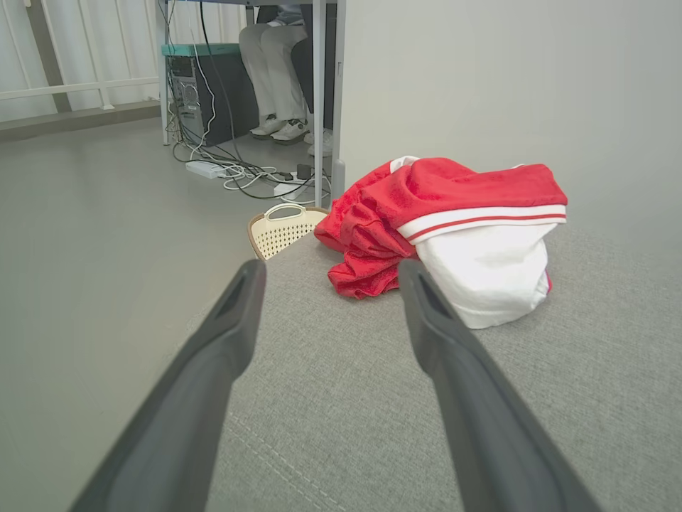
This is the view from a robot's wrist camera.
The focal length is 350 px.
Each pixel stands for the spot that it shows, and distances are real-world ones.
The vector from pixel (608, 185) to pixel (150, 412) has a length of 34 inches.
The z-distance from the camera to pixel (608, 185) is 27 inches.
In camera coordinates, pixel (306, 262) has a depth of 14 inches.
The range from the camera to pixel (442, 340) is 3 inches.
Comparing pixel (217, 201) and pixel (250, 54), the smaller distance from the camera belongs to pixel (217, 201).
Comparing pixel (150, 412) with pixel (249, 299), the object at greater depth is pixel (249, 299).
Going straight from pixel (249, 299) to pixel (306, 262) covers 11 inches.
